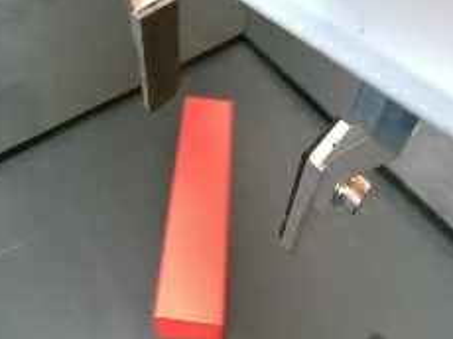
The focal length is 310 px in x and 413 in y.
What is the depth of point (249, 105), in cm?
30.2
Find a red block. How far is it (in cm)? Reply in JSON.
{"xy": [190, 306], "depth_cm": 17.7}
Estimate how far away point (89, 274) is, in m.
0.213
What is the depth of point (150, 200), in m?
0.244
